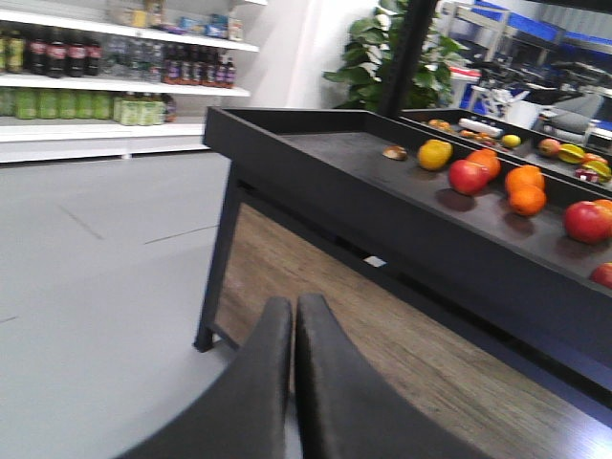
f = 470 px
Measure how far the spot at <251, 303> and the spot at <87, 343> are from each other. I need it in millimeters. 516 mm
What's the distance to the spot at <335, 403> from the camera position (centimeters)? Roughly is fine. 7 cm
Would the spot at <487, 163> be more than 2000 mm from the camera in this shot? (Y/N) N
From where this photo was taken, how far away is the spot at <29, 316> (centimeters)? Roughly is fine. 145 cm
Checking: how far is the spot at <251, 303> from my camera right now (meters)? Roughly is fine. 1.30 m
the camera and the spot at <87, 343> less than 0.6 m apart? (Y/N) N
